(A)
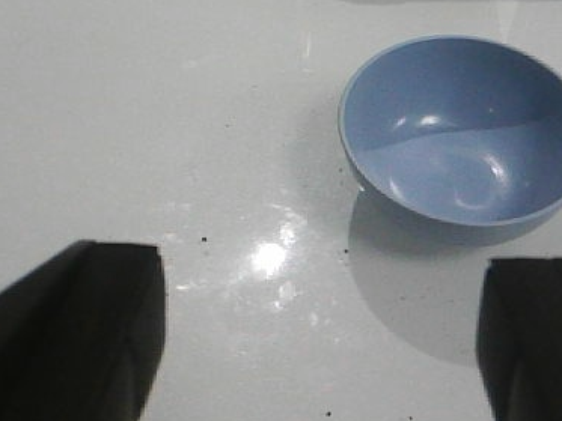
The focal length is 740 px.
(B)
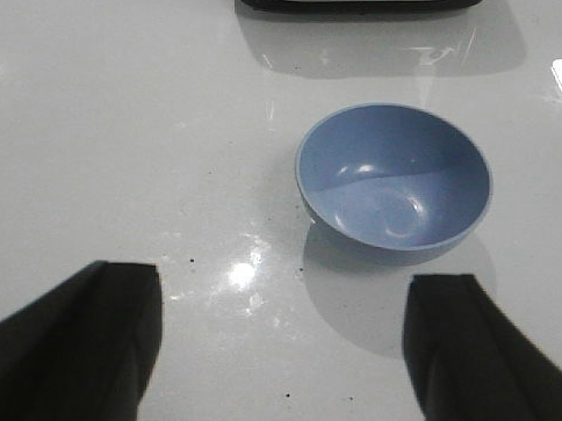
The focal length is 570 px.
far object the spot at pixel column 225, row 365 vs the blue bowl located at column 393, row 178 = The blue bowl located at column 393, row 178
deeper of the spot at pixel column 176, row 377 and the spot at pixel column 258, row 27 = The spot at pixel column 258, row 27
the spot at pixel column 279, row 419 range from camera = 34 centimeters
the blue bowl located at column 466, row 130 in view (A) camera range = 44 centimeters
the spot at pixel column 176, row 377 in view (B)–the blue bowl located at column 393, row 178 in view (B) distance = 22 centimeters
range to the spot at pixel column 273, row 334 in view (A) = 38 centimeters
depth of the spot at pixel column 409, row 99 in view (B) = 51 centimeters
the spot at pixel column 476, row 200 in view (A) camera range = 42 centimeters
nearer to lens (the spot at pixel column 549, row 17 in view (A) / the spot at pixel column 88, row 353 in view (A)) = The spot at pixel column 88, row 353 in view (A)
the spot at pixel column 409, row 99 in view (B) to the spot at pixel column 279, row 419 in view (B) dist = 31 centimeters
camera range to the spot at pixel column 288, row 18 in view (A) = 52 centimeters
